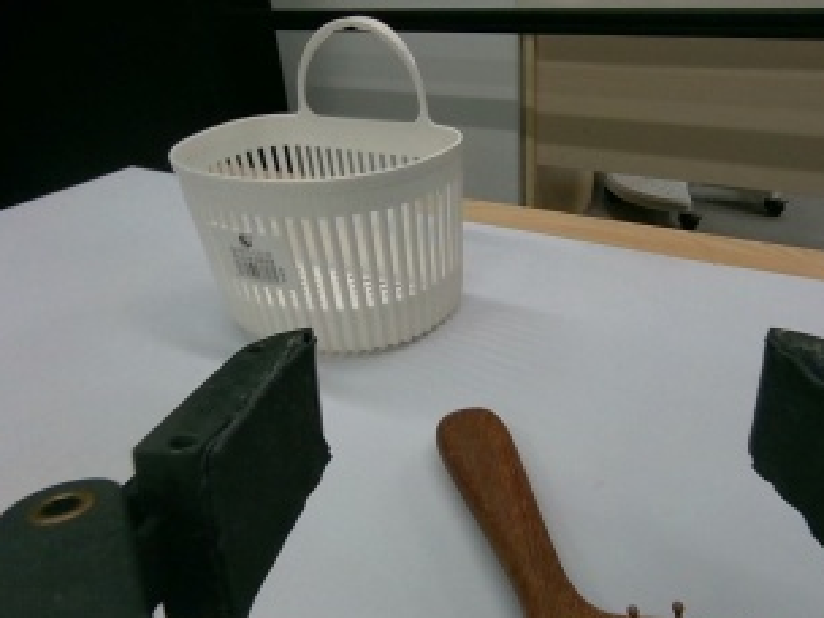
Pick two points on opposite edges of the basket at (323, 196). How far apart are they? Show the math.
Actual span ~ 15.1 cm
Opposite edges: (208, 261), (458, 136)
Span in pixels = sqrt((458 - 208)**2 + (261 - 136)**2) = 280 px
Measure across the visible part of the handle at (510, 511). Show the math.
Actual span ~ 2.2 cm
Opposite edges: (480, 527), (535, 499)
Span in pixels = sqrt((535 - 480)**2 + (527 - 499)**2) = 62 px
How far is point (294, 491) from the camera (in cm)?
8.7
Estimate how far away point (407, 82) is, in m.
1.543
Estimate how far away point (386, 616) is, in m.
0.193
